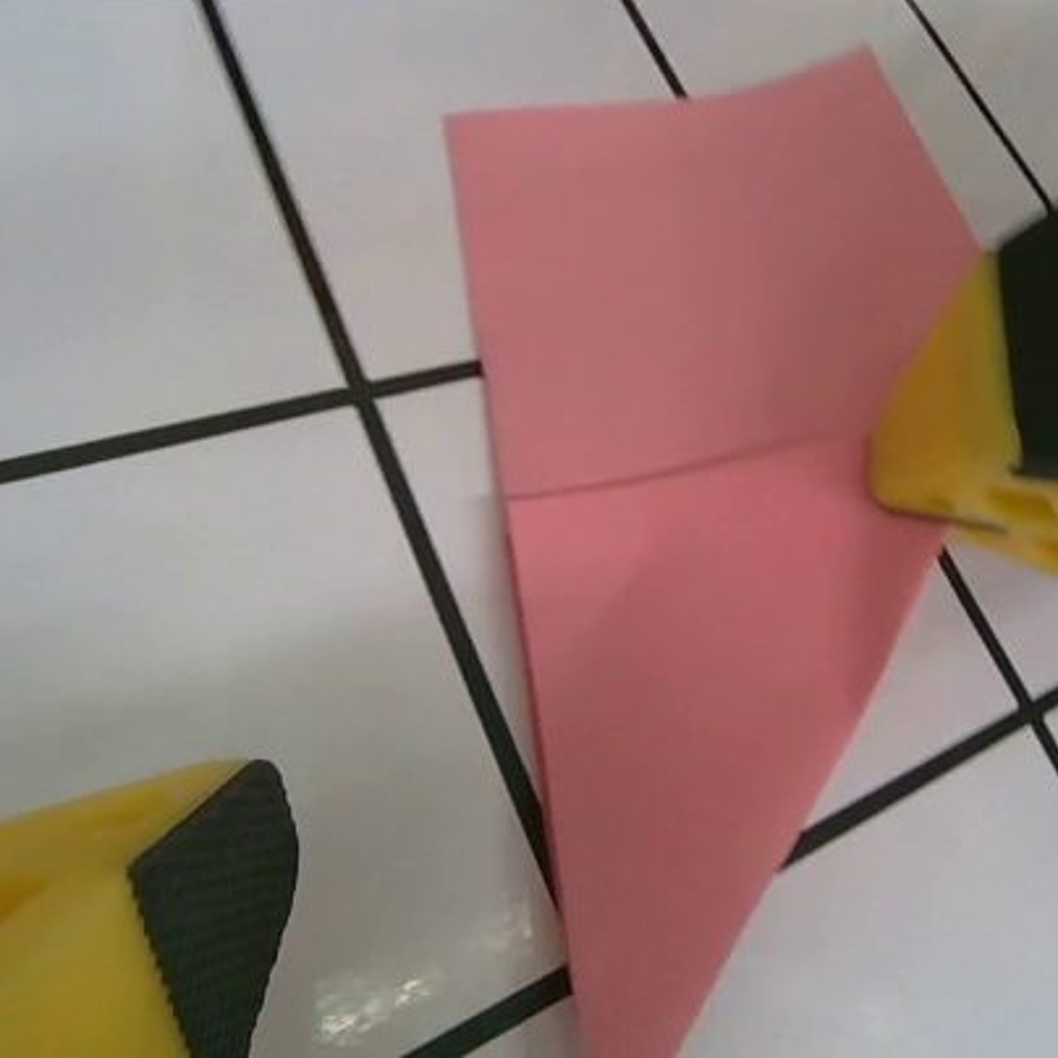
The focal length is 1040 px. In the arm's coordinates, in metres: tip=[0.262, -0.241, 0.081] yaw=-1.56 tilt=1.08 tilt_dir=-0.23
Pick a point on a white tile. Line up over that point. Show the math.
White tile: at (69, 226)
Where the gripper would land: (499, 916)
Error right in the picture ~ -0.086 m
Error up in the picture ~ 0.102 m
Picture right, in the arm's axes = (cos(yaw), sin(yaw)) = (cos(-1.56), sin(-1.56)) = (0.011, -1.000)
Picture up, in the arm's axes = (-sin(yaw), cos(yaw)) = (1.000, 0.011)
Move = error right * picture right + error up * picture up = -0.086 * (0.011, -1.000) + 0.102 * (1.000, 0.011) = (0.101, 0.087) m
Target = tip + move = (0.262, -0.241) + (0.101, 0.087) = (0.363, -0.154) m
Length of the move = sqrt(0.101**2 + 0.087**2) = 0.133 m
Lined up before the move (within 0.02 m)? 0.133 >= 0.02, so no
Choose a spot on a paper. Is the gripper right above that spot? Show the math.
Paper: at (708, 278)
Where the gripper would land: (499, 916)
Error right in the picture ~ 0.033 m
Error up in the picture ~ 0.129 m
Picture right, in the arm's axes = (cos(yaw), sin(yaw)) = (cos(-1.56), sin(-1.56)) = (0.011, -1.000)
Picture up, in the arm's axes = (-sin(yaw), cos(yaw)) = (1.000, 0.011)
Move = error right * picture right + error up * picture up = 0.033 * (0.011, -1.000) + 0.129 * (1.000, 0.011) = (0.129, -0.032) m
Target = tip + move = (0.262, -0.241) + (0.129, -0.032) = (0.391, -0.273) m
Length of the move = sqrt(0.129**2 + (-0.032)**2) = 0.133 m
Lined up (within 0.02 m)? 0.133 >= 0.02, so no
